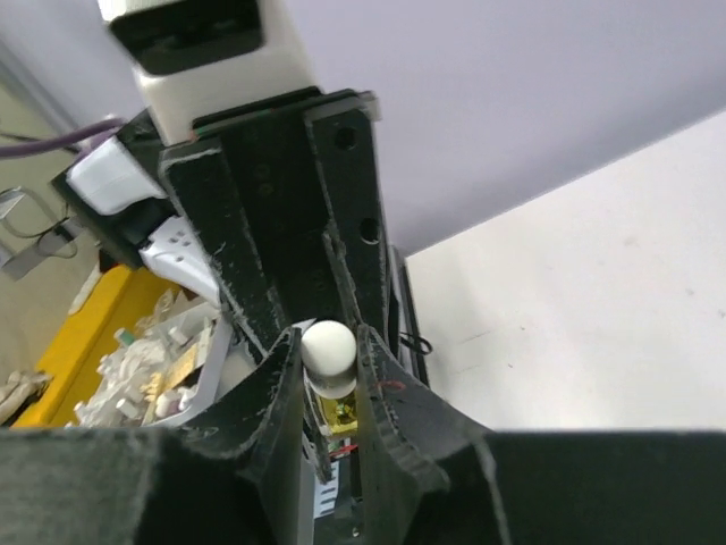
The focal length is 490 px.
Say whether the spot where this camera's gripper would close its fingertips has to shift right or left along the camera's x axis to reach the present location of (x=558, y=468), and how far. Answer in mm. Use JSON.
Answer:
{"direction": "right", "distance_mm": 22}

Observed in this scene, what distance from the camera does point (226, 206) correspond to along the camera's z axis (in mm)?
164

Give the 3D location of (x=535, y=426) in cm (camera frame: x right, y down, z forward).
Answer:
(15.4, 13.8, 44.5)

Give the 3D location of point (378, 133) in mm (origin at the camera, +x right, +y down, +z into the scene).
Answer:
(20, -190, 674)

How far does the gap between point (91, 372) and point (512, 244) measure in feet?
7.47

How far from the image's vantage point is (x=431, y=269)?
2.271ft

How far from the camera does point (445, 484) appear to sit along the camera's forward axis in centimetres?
4.2

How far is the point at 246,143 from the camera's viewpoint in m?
0.17

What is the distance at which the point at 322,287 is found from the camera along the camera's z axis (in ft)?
0.66

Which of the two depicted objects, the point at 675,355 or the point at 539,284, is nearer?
the point at 675,355

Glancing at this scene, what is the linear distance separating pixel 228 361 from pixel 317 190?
665mm

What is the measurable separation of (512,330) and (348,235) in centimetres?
40.9

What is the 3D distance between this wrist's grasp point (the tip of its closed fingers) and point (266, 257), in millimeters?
55

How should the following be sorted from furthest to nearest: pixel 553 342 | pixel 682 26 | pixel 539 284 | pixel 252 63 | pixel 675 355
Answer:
pixel 682 26
pixel 539 284
pixel 553 342
pixel 675 355
pixel 252 63

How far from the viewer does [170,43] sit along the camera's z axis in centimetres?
14.7

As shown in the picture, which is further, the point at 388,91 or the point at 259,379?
the point at 388,91

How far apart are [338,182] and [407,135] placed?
53.6cm

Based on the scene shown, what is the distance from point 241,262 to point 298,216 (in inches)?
1.21

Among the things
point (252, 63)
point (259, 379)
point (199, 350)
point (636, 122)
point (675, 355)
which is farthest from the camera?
point (199, 350)

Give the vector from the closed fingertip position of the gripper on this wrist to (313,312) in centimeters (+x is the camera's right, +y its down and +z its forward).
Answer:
(-1.1, -0.2, 5.6)

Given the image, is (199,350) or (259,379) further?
(199,350)

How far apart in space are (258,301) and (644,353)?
400mm

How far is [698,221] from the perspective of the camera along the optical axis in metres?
0.52

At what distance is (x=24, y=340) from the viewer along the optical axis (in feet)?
8.29

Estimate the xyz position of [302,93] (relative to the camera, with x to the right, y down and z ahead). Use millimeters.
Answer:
(-22, -63, 173)

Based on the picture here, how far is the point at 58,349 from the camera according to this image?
245.3 cm

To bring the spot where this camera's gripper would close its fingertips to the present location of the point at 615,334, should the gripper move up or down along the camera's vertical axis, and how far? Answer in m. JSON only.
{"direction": "down", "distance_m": 0.039}
